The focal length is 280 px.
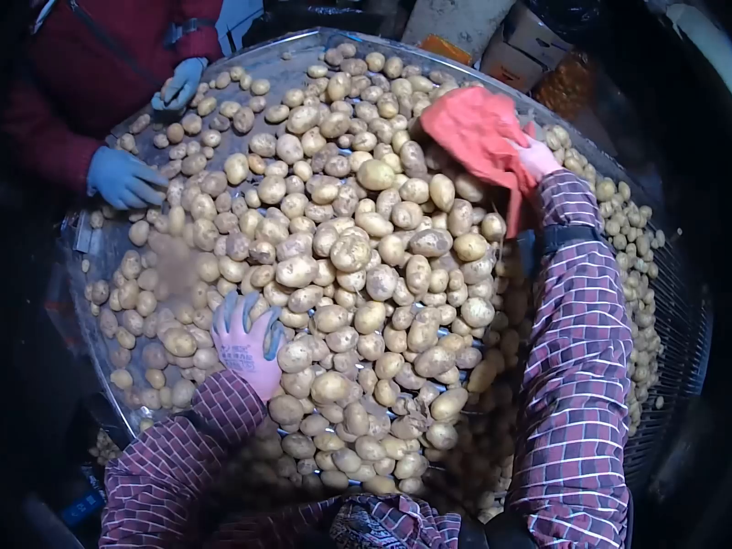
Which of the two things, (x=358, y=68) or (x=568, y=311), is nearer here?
(x=568, y=311)

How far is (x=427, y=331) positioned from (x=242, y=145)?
461 mm

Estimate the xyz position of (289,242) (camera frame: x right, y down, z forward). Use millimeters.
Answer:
(-102, -43, 365)

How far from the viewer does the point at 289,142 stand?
0.41 m

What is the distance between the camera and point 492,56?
1.01m

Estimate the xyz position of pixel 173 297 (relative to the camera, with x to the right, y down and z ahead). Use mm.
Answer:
(-330, 40, 401)

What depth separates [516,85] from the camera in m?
1.05

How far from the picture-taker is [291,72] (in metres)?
0.47

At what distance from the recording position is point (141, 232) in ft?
1.29

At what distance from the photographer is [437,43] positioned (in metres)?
0.72

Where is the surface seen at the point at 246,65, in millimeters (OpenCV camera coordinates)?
(-263, -458, 449)

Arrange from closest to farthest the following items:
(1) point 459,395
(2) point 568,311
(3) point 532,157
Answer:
(2) point 568,311 < (3) point 532,157 < (1) point 459,395

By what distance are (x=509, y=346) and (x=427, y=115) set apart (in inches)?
14.94

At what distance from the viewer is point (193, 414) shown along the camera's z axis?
0.28 m

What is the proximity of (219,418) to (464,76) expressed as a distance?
74.5cm

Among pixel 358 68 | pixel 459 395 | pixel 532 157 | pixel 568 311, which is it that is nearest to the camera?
pixel 568 311

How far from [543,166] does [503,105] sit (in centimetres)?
11.5

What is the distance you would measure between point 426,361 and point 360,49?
2.059 feet

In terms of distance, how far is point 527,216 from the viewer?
369 mm

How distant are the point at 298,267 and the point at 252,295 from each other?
0.276ft

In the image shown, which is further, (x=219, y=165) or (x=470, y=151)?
(x=219, y=165)

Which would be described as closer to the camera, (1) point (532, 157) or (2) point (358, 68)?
(1) point (532, 157)

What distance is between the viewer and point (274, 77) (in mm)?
471
